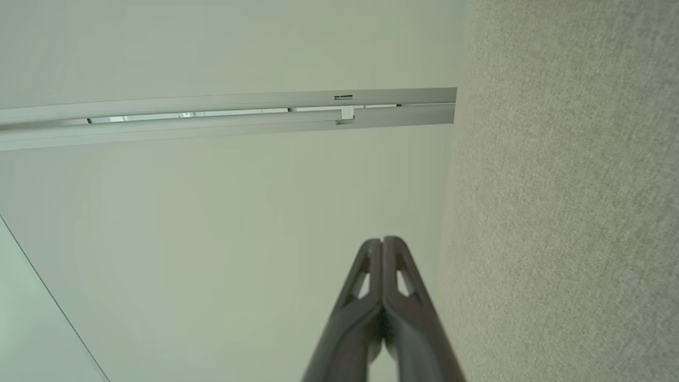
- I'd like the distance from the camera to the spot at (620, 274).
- 0.161 m
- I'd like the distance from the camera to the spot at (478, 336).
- 0.347 m
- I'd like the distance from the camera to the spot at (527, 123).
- 0.244 m
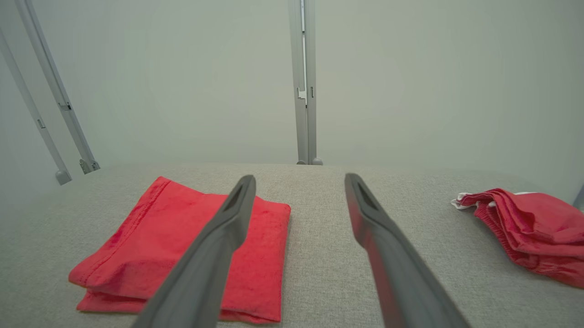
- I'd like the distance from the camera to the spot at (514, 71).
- 0.635 m
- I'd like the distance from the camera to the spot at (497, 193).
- 0.270 m
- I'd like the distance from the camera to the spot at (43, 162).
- 0.890 m
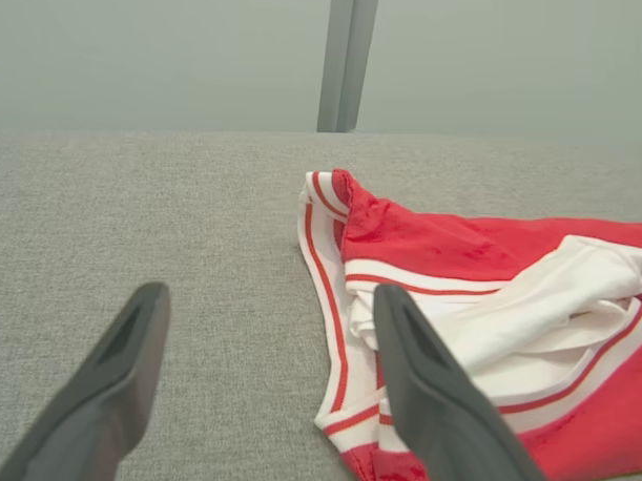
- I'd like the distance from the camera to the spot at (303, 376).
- 0.226 m
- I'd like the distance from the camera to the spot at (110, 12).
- 0.674 m
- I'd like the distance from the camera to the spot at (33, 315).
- 0.232 m
